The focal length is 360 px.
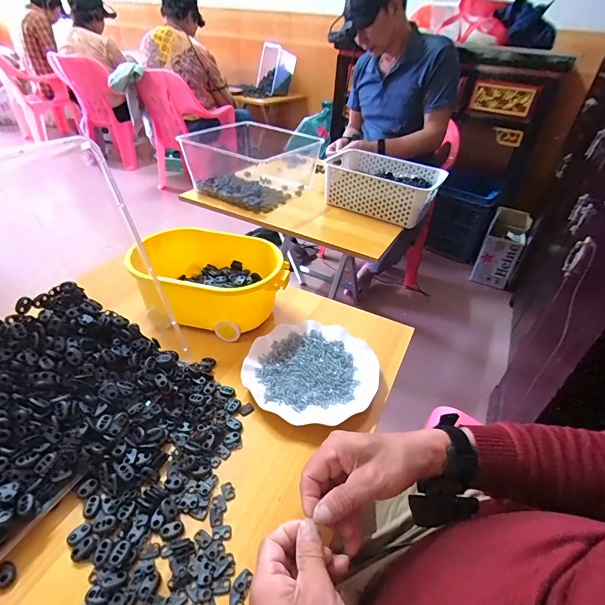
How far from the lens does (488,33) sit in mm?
1543

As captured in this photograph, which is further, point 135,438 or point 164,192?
point 164,192

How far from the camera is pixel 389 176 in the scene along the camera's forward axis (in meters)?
1.093

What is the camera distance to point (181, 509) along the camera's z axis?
1.189ft

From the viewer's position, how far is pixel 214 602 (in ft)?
1.008

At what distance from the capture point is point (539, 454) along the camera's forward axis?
357 mm

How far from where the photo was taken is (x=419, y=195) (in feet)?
2.927

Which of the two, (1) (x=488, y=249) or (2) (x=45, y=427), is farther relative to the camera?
(1) (x=488, y=249)

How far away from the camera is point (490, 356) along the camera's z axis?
140.1 centimetres

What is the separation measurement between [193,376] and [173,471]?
125 mm

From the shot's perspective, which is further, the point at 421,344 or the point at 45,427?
the point at 421,344

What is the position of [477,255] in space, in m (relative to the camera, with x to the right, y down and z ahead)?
(0.857, -0.229, 1.741)

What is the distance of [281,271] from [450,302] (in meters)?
1.287

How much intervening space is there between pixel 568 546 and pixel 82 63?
295.8 centimetres

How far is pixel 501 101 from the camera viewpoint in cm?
151.8

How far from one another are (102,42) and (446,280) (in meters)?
2.345

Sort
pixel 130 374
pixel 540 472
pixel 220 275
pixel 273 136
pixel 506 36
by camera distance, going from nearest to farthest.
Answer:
pixel 540 472, pixel 130 374, pixel 220 275, pixel 273 136, pixel 506 36

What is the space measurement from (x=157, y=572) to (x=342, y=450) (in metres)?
0.199

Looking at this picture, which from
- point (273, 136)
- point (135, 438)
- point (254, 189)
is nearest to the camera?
point (135, 438)

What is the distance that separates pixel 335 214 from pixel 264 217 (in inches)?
7.97

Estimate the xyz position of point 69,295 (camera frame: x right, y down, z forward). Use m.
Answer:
(-0.302, -0.009, 0.472)

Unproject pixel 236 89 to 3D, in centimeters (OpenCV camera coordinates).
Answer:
(-45.9, -148.5, 253.8)

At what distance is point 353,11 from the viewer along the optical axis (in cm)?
113.4
